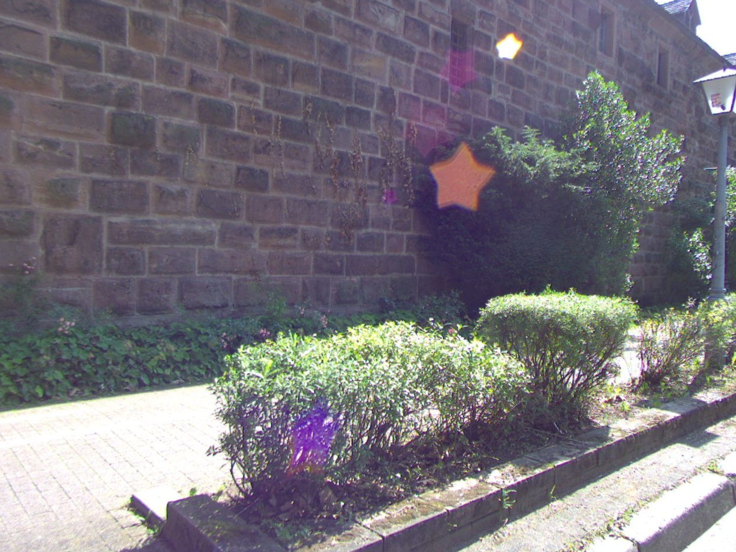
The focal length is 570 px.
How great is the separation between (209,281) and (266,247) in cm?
105

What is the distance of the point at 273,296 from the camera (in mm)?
7315

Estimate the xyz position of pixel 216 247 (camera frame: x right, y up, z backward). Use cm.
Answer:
(-210, 38, -780)

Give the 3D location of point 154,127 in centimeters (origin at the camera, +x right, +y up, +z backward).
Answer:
(-266, 178, -702)

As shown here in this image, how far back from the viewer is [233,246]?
26.2 ft

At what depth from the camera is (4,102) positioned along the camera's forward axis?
19.5ft

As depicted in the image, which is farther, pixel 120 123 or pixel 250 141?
pixel 250 141

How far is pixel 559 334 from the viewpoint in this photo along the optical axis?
3973mm

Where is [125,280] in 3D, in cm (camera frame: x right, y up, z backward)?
(-299, -6, -695)

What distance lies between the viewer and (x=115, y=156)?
267 inches

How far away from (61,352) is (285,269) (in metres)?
3.80

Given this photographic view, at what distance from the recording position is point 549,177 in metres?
10.2

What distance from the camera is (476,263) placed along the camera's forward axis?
11.8 metres

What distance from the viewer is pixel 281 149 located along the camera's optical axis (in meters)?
8.40

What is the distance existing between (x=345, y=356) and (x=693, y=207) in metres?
15.2

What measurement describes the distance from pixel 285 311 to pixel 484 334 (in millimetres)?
4755

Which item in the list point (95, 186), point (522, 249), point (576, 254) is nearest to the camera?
point (95, 186)

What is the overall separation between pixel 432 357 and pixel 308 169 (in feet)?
11.1

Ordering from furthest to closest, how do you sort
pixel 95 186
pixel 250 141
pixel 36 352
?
pixel 250 141 > pixel 95 186 > pixel 36 352

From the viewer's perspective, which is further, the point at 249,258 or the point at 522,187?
the point at 522,187

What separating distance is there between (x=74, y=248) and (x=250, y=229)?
7.84 ft

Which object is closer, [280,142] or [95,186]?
[95,186]

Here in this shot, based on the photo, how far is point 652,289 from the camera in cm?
1815
